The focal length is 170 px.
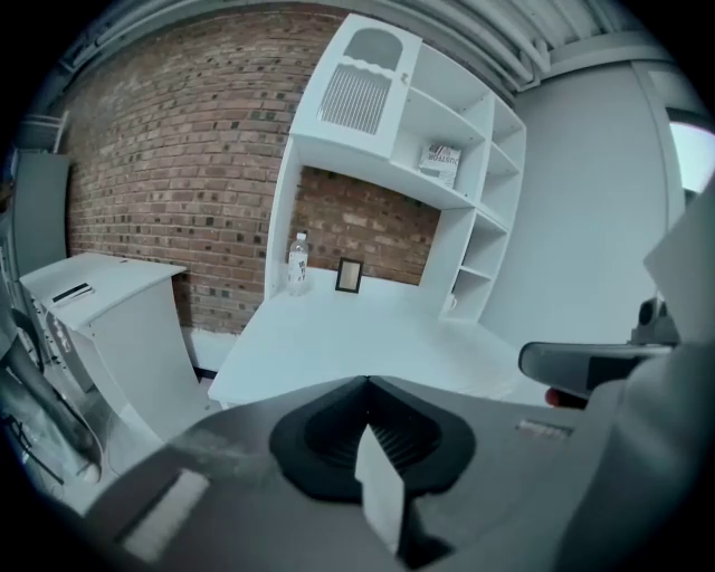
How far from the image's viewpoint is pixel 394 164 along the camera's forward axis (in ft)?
1.447

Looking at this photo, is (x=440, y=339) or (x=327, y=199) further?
(x=327, y=199)

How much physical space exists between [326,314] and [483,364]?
0.521 m

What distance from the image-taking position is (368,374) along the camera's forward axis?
0.323m

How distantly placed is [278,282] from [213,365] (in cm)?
65.4

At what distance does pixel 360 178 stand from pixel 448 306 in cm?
69.4

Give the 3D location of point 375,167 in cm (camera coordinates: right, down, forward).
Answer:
(5.1, -40.3, 48.6)

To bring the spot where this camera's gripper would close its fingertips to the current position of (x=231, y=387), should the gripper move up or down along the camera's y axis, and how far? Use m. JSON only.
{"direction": "down", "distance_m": 0.108}

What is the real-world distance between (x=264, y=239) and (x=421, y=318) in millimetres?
781

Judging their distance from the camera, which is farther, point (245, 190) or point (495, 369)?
point (245, 190)

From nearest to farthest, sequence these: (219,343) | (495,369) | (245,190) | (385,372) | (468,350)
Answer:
(385,372), (495,369), (468,350), (245,190), (219,343)

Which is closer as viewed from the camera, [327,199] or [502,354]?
[502,354]

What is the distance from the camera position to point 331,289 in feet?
2.440

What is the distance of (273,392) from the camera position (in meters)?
0.230

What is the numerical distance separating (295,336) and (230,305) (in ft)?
2.101

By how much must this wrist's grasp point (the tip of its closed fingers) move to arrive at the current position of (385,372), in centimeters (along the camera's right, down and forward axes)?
(4.7, 13.0, 23.0)

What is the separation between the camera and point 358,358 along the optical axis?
36.7 centimetres

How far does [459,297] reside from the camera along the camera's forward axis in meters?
0.888

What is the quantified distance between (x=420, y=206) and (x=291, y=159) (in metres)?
0.654

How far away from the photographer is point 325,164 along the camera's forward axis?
0.547m

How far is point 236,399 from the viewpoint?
7.73 inches

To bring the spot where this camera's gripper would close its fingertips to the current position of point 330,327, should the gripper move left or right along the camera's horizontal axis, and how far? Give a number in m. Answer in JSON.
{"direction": "left", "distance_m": 0.094}

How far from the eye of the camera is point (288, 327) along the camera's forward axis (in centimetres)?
41.1

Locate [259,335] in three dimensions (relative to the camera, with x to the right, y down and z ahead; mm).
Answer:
(-234, 110, 349)

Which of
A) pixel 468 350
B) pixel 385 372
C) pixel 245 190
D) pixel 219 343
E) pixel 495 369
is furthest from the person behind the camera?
pixel 219 343

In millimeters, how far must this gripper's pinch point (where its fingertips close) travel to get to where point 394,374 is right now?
272

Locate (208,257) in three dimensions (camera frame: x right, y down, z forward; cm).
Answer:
(-74.0, -15.0, 64.6)
